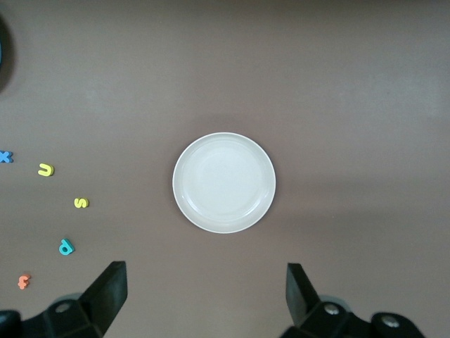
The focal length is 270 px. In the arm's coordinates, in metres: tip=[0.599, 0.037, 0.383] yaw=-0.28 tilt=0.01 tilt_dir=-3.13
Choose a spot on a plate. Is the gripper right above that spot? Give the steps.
Plate: pixel (223, 174)
Where the gripper would land: (221, 177)
Offset right in the image ≈ 0.005 m
Offset up in the image ≈ 0.006 m
Image right, in the arm's axes = (cos(yaw), sin(yaw)) = (cos(-0.28), sin(-0.28)) = (0.961, -0.276)
Image up, in the arm's axes = (-sin(yaw), cos(yaw)) = (0.276, 0.961)
Move = offset right · image right + offset up · image up = 0.005 · (0.961, -0.276) + 0.006 · (0.276, 0.961) = (0.006, 0.004) m
New position = tip + move = (0.599, 0.037) + (0.006, 0.004) = (0.605, 0.041) m
Distance to move = √(0.006² + 0.004²) = 0.007 m
Lined up (within 0.02 m)? 0.007 < 0.02, so yes
